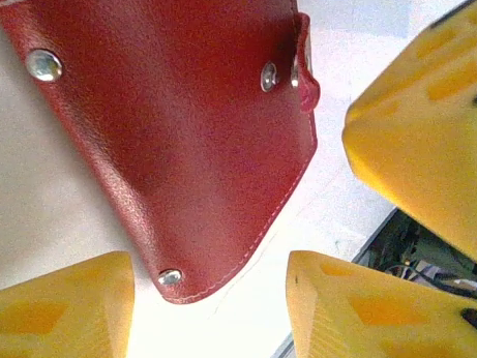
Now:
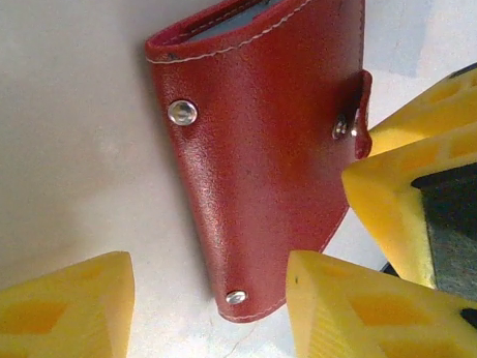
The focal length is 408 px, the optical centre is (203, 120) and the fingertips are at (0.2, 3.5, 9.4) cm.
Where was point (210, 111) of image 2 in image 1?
[80, 60]
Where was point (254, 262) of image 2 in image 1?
[186, 237]
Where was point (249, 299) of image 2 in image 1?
[187, 278]
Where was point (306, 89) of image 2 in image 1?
[217, 29]
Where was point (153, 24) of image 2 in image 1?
out of view
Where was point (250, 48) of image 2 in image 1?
out of view
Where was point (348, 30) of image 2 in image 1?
out of view
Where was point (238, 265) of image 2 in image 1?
[167, 241]
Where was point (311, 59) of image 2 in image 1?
out of view
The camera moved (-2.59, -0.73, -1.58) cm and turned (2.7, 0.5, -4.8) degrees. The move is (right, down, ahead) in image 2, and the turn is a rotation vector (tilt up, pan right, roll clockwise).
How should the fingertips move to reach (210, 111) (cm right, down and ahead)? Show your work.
In image 1: (80, 60)
Lens distortion: small
With the camera's turn undone = (80, 60) rotated by (-2.7, -0.5, 4.8) degrees = (82, 69)
Shift in x = 82 - 210 = -128 px
Pixels from centre = 82 - 203 = -121 px
Depth = (focal length * move right - pixels from centre * move ahead) / shift = (408 * (-2.59) - (-121) * (-1.58)) / (-128) = (-1056.72 - 191.18) / (-128) = -1247.9 / (-128) = 9.7 cm
Right of the camera = (x - centre x) * depth / focal length = (210 - 203) * 9.7 / 408 = 0.2 cm
Down from the camera = (y - centre y) * depth / focal length = (111 - 120) * 9.7 / 408 = -0.2 cm
From the fingertips = (right, down, depth) - fingertips = (0.2, -0.2, 9.7) - (0.2, 3.5, 9.4) = (0.0, -3.7, 0.3) cm
Is that point where the fingertips would close? no
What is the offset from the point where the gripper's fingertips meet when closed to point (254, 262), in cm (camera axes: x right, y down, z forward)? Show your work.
In image 1: (186, 237)
Lens distortion: small
With the camera's turn undone = (186, 237) rotated by (-2.7, -0.5, 4.8) degrees = (171, 256)
Shift in x = 171 - 254 = -83 px
Pixels from centre = 171 - 203 = -32 px
Depth = (focal length * move right - pixels from centre * move ahead) / shift = (408 * (-2.59) - (-32) * (-1.58)) / (-83) = (-1056.72 - 50.56) / (-83) = -1107.28 / (-83) = 13.3 cm
Right of the camera = (x - centre x) * depth / focal length = (254 - 203) * 13.3 / 408 = 1.7 cm
Down from the camera = (y - centre y) * depth / focal length = (262 - 120) * 13.3 / 408 = 4.6 cm
From the fingertips = (right, down, depth) - fingertips = (1.7, 4.6, 13.3) - (0.2, 3.5, 9.4) = (1.5, 1.1, 3.9) cm
Is that point where the fingertips would close? no
